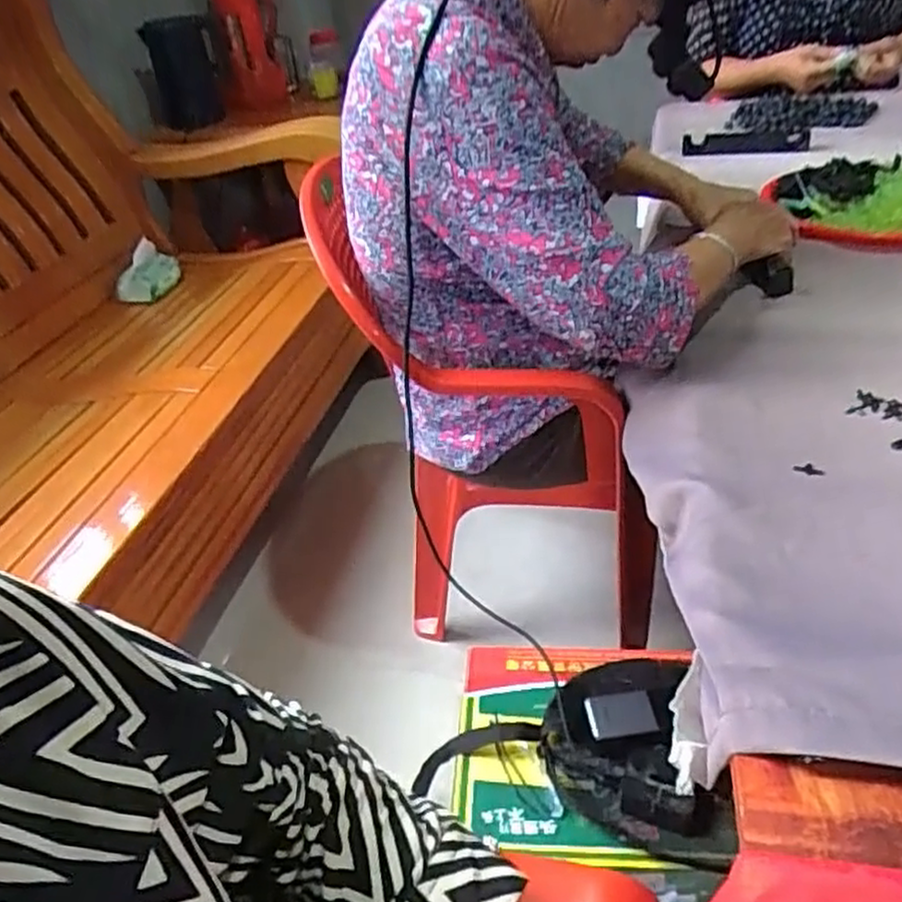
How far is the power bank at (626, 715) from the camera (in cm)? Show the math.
Edges: (588, 721), (654, 711)
Actual size ≈ 7.8 cm
Size in the image = √((654 - 588)² + (721 - 711)²) = 67 px
Focal length ≈ 720 px
Depth = focal length × actual size / size in the image = 720 × 7.8 / 67 = 83.8 cm
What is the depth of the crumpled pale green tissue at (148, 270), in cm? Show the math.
Edges: (153, 242), (121, 301)
Actual size ≈ 15.6 cm
Size in the image = √((153 - 121)² + (301 - 242)²) = 67 px
Depth = focal length × actual size / size in the image = 720 × 15.6 / 67 = 167.6 cm
